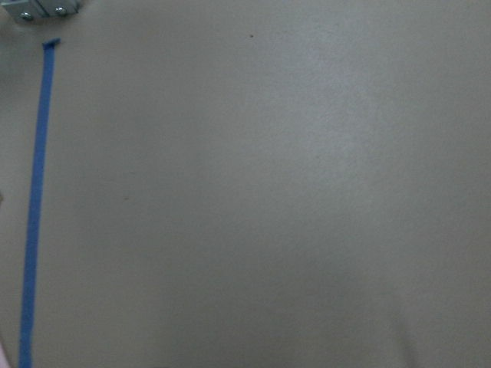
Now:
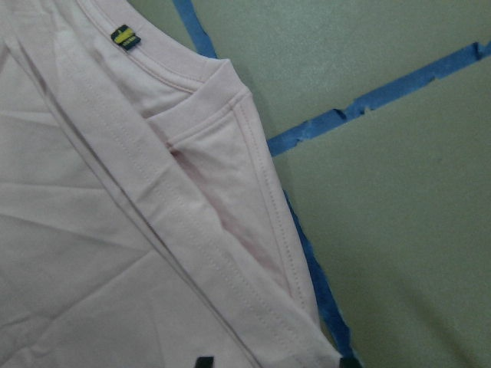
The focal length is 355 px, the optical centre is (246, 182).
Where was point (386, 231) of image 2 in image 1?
out of view
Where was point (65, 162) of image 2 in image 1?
out of view
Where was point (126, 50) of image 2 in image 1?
out of view
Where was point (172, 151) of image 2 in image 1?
out of view
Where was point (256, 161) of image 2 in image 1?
out of view
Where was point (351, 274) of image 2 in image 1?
out of view
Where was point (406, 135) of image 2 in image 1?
out of view
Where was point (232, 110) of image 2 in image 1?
out of view
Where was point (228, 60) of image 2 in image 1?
out of view
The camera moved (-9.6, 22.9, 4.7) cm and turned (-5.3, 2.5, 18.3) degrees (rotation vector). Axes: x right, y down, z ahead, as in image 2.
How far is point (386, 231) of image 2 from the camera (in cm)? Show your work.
In image 1: out of view, so can't triangulate
Depth ≈ 17.2 cm
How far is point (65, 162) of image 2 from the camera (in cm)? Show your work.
In image 1: out of view, so can't triangulate
Depth ≈ 19.8 cm
